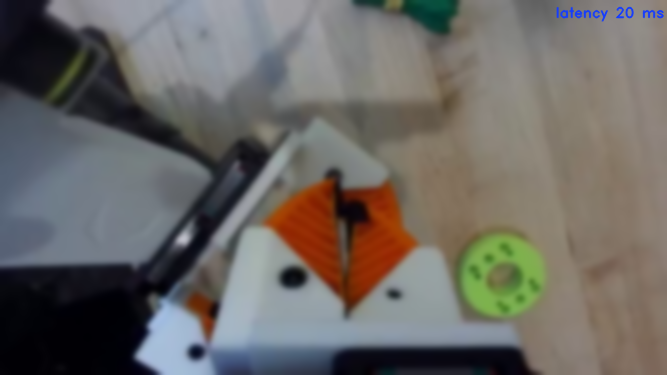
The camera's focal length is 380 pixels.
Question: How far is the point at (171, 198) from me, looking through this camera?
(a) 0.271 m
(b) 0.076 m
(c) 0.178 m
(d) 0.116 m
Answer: c

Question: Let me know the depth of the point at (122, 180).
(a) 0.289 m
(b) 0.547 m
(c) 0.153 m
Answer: c

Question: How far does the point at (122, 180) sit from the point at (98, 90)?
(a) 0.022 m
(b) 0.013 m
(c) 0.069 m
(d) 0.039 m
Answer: c

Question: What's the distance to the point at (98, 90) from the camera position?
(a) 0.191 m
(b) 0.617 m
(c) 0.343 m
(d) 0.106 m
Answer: a

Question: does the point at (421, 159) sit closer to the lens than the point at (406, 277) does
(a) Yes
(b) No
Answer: b

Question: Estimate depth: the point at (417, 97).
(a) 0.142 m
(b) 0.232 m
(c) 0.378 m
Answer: c

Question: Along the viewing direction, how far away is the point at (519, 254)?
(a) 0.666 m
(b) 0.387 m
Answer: b

